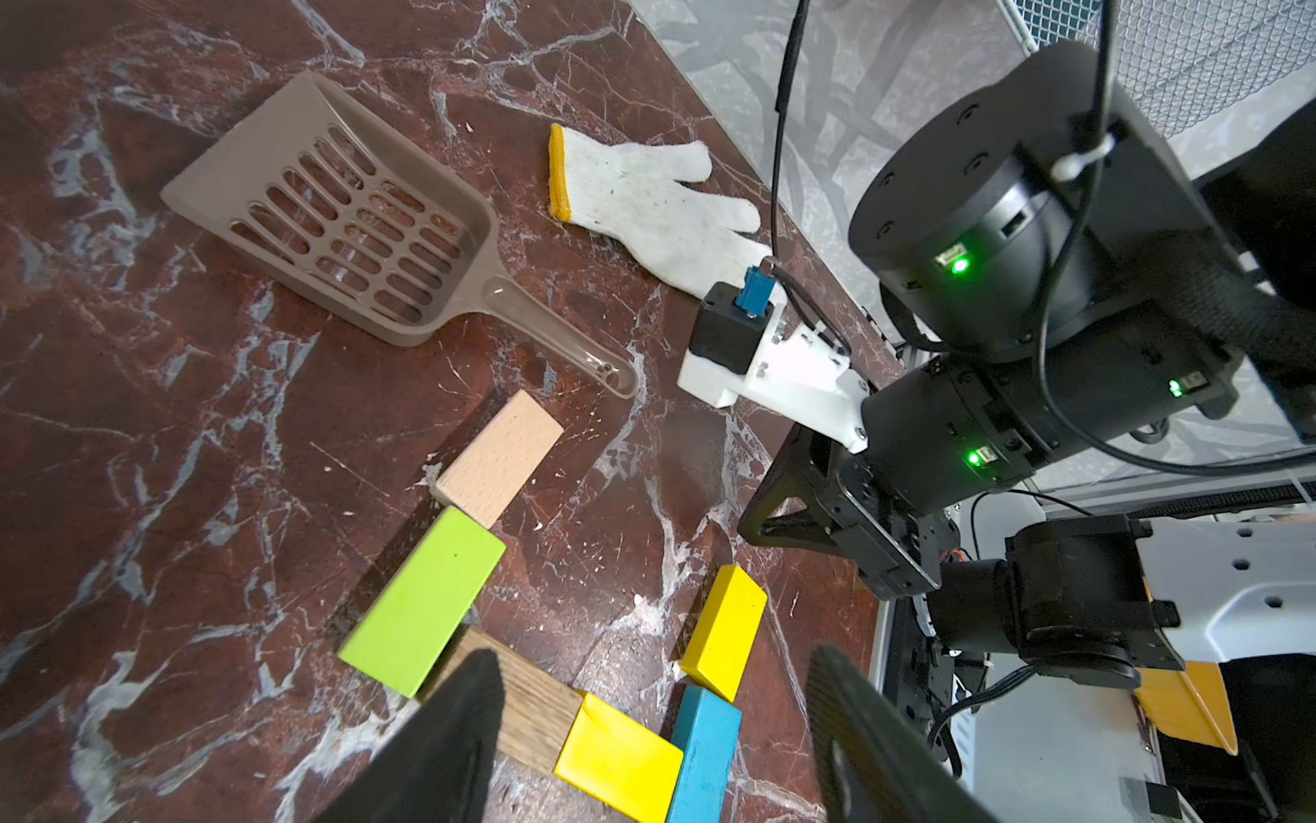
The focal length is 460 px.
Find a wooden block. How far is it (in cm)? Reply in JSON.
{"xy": [486, 475], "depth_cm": 20.6}
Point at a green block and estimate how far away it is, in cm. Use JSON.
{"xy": [399, 638], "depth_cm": 17.0}
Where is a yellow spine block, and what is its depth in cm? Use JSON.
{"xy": [614, 761], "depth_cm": 20.0}
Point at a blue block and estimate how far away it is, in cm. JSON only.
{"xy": [706, 730], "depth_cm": 23.1}
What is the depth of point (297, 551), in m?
0.17
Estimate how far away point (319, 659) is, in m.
0.17
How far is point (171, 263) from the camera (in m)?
0.18
